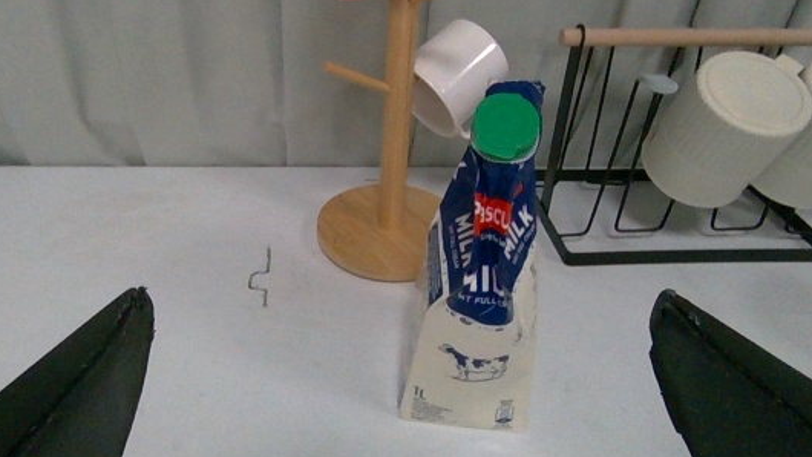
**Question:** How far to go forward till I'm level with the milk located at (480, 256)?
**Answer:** Still 16 cm.

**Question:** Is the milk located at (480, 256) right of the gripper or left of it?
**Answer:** Right for the milk located at (480, 256).

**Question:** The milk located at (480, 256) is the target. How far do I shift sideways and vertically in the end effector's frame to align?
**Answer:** Shift 6 cm to the right and 12 cm down.

